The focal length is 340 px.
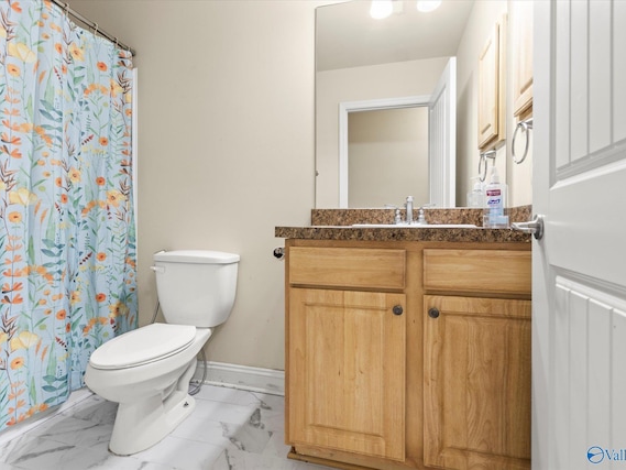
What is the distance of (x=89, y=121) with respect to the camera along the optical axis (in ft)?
5.54

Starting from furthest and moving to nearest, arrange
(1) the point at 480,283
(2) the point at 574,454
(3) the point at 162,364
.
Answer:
(3) the point at 162,364 → (1) the point at 480,283 → (2) the point at 574,454

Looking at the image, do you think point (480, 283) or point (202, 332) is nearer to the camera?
point (480, 283)

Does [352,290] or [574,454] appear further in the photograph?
[352,290]

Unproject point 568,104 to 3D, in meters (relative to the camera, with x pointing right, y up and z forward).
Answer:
(0.50, 0.26, 0.69)

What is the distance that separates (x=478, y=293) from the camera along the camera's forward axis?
40.7 inches

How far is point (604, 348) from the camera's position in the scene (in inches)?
22.5

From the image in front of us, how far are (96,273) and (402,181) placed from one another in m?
1.63

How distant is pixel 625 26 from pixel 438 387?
946 mm

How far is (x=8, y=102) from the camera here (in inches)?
50.6

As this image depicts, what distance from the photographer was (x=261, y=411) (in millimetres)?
1646

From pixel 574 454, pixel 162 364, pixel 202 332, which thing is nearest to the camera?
pixel 574 454

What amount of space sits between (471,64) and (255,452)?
190 centimetres

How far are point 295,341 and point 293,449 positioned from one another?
1.56 feet

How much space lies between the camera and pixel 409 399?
1.08 m

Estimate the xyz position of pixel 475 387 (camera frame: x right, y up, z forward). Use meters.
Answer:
(0.48, -0.46, 1.03)

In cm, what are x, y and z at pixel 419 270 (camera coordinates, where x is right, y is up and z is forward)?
(33, -11, 108)

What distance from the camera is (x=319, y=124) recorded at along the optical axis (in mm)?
1756

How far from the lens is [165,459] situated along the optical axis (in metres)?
1.28

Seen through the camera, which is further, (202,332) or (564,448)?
(202,332)

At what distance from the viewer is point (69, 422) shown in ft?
4.90

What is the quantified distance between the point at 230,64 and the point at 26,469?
1.97 meters

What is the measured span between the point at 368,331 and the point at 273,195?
0.95 meters
